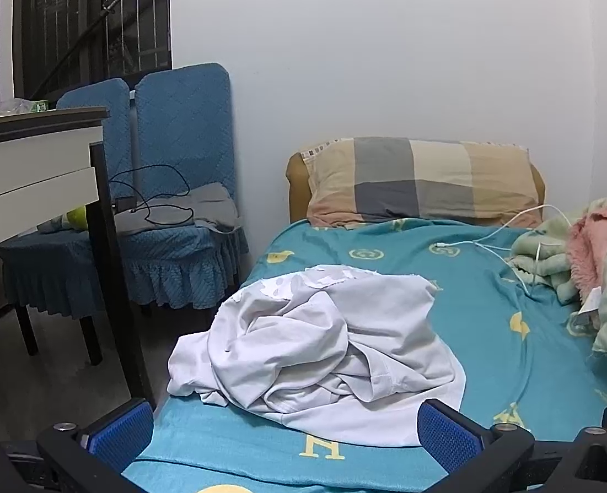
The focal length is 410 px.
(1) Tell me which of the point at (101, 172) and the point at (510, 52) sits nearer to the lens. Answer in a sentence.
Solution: Of the point at (510, 52) and the point at (101, 172), the one nearer the lens is the point at (101, 172).
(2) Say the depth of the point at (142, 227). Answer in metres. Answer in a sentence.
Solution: From where the picture was taken, the point at (142, 227) is about 1.092 m away.
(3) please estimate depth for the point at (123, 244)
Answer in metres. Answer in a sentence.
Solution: The estimated depth of the point at (123, 244) from the camera is 1.083 m.
